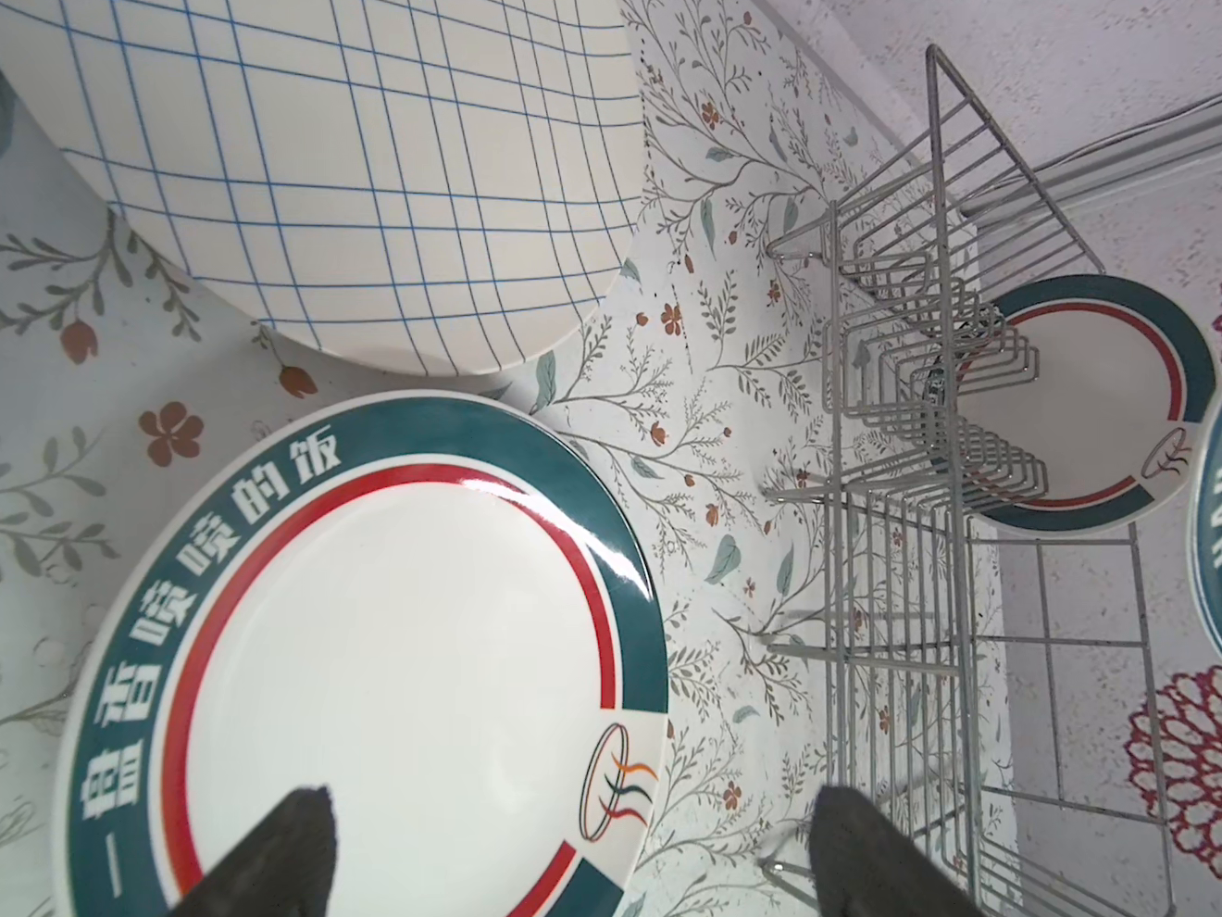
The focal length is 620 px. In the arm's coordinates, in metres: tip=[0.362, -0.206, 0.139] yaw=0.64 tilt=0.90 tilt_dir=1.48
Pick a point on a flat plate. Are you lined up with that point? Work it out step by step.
Flat plate: pixel (371, 684)
Spot straight below the gripper: (318, 693)
Offset right in the image: about 0.018 m
Offset up in the image: about 0.000 m
Image right, in the arm's axes = (cos(yaw), sin(yaw)) = (cos(0.64), sin(0.64)) = (0.802, 0.597)
Image up, in the arm's axes = (-sin(yaw), cos(yaw)) = (-0.597, 0.802)
Move = offset right * image right + offset up * image up = 0.018 * (0.802, 0.597) + 0.000 * (-0.597, 0.802) = (0.014, 0.011) m
Target = tip + move = (0.362, -0.206) + (0.014, 0.011) = (0.376, -0.195) m
Distance to move = sqrt(0.014^2 + 0.011^2) = 0.018 m
Lined up (within 0.02 m)? 0.018 < 0.02, so yes
